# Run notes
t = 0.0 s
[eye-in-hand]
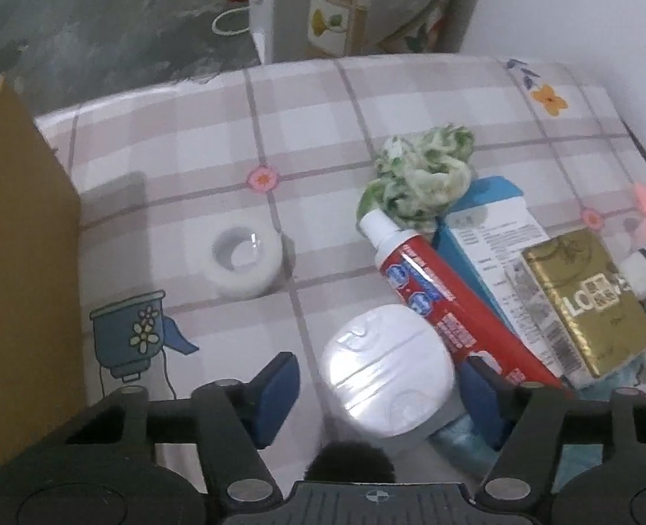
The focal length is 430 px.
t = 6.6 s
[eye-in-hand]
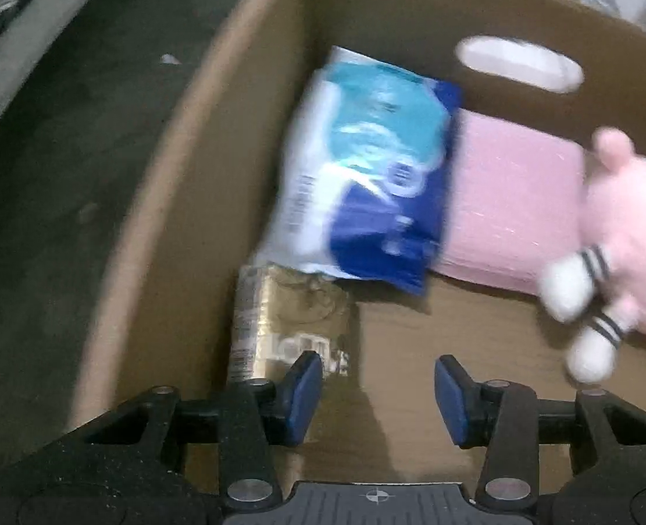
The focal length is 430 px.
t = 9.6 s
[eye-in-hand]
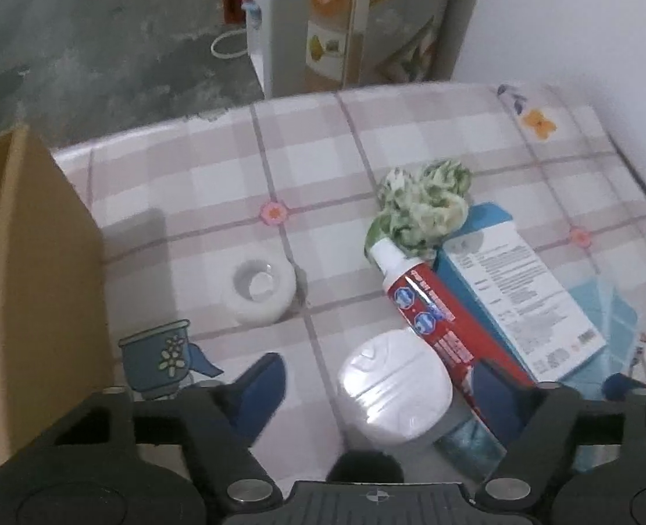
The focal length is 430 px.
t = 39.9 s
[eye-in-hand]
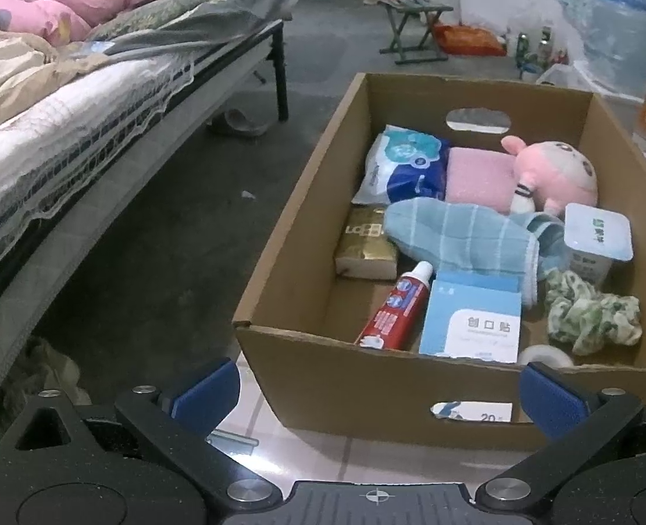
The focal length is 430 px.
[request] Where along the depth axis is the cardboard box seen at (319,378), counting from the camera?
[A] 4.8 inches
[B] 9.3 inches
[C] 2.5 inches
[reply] [B] 9.3 inches
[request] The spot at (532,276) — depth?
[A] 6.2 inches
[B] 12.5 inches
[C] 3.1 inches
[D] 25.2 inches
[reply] [B] 12.5 inches
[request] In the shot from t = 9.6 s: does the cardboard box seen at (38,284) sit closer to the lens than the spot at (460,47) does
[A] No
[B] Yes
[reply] [B] Yes
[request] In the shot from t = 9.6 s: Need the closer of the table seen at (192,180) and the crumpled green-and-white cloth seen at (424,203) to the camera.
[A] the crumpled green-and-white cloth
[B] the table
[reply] [A] the crumpled green-and-white cloth
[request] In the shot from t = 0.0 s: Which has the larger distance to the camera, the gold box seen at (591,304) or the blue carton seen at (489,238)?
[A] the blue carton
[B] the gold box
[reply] [A] the blue carton
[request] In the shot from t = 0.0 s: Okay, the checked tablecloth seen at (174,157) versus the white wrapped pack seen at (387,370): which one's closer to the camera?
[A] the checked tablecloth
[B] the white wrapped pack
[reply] [B] the white wrapped pack
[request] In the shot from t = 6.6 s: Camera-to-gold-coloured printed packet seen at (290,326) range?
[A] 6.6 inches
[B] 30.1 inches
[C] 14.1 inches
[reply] [A] 6.6 inches
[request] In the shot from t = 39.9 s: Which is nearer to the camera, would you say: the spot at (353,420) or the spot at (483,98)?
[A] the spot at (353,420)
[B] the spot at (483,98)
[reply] [A] the spot at (353,420)
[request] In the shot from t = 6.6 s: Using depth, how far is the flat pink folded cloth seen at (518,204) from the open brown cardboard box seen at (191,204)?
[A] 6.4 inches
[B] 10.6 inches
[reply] [A] 6.4 inches
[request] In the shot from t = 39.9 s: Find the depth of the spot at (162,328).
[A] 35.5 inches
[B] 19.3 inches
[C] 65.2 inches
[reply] [A] 35.5 inches
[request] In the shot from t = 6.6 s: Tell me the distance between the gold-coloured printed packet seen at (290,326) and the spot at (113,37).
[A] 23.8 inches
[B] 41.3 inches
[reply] [B] 41.3 inches
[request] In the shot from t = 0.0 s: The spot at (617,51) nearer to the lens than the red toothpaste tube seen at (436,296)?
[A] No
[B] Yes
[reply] [A] No
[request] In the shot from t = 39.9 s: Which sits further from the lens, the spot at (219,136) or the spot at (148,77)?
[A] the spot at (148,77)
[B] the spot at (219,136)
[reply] [B] the spot at (219,136)
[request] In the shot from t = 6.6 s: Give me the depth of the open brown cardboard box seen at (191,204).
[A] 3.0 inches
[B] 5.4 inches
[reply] [B] 5.4 inches
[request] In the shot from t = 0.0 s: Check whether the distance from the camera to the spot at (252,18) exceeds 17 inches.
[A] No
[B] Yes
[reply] [B] Yes
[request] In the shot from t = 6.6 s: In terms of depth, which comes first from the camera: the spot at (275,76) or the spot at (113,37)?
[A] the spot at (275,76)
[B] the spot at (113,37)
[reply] [A] the spot at (275,76)
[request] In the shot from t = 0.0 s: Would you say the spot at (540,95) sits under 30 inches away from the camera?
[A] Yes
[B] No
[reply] [A] Yes
